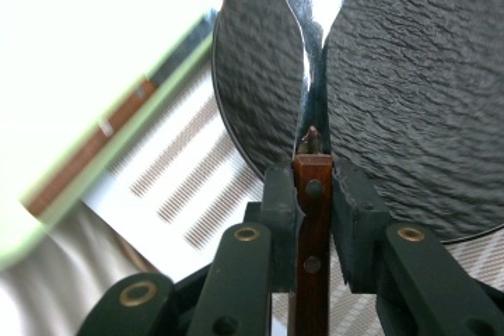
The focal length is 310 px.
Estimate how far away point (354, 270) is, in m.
0.07
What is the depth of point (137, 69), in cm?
19.0
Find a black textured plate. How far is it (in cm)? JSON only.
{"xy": [454, 73], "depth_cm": 17.5}
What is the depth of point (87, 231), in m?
0.17
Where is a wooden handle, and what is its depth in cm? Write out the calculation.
Location: (56, 184)
Endpoints: (30, 213), (150, 81)
Size in the image = √((150 − 30)² + (213 − 81)²) = 178 px
Real size ≈ 10.1 cm
Distance = focal length × real size / size in the image = 310 × 10.1 / 178 = 17.6 cm
